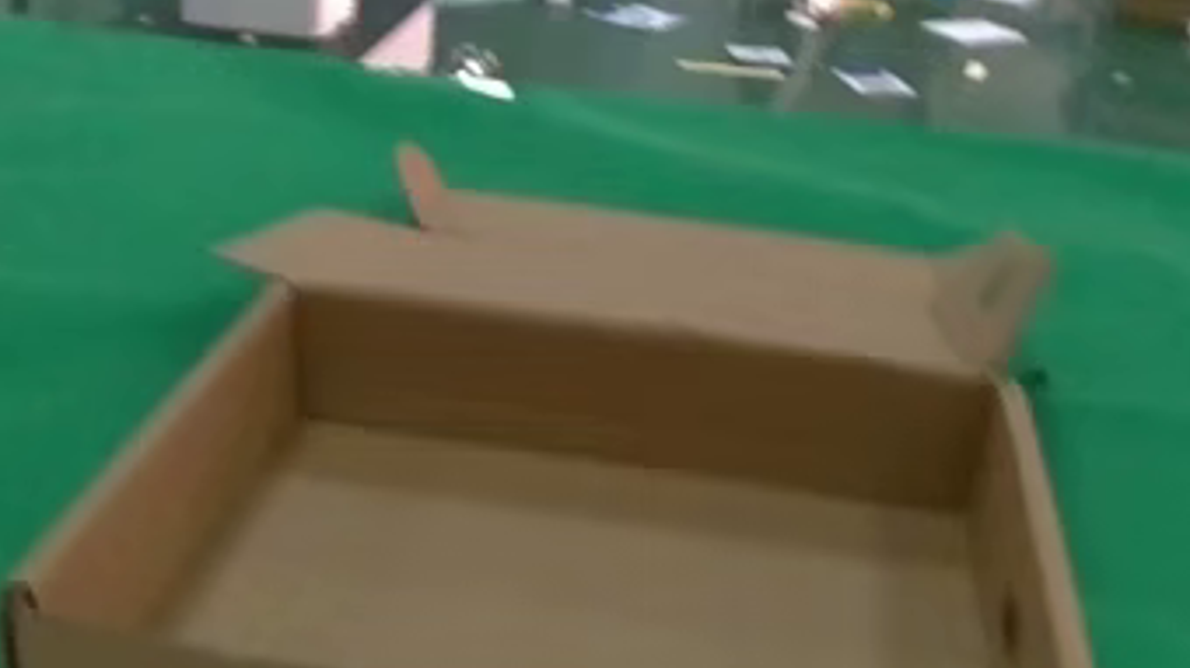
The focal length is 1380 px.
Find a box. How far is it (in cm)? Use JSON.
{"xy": [600, 547], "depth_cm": 42.4}
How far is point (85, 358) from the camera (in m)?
0.502
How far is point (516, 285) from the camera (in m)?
0.480
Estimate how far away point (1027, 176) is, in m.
0.766
